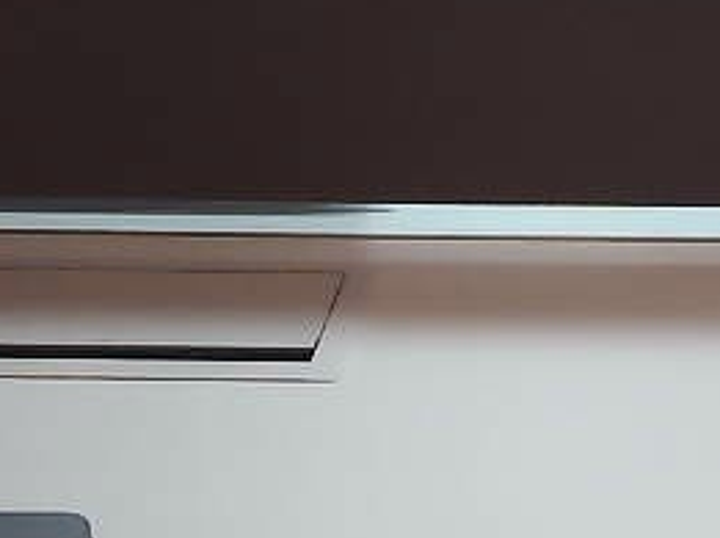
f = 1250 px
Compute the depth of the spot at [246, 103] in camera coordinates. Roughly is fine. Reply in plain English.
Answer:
612 millimeters, roughly.
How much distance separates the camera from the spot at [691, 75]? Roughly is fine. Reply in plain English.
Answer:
Estimated at 573 millimeters.
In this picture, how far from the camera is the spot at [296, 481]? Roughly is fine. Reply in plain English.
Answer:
The camera is 437 millimeters from the spot at [296, 481].
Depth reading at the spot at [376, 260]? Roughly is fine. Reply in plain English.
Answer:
It's 621 millimeters away.
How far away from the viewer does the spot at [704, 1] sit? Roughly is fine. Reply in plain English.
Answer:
Roughly 556 millimeters.
